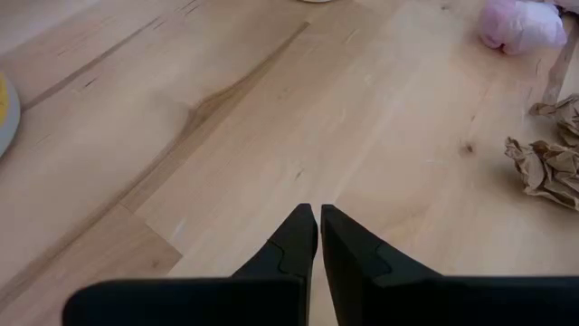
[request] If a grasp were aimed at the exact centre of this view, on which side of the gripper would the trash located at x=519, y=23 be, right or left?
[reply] right
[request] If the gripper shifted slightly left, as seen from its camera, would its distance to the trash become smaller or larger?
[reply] larger
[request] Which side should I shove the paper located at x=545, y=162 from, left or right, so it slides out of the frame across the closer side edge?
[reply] left
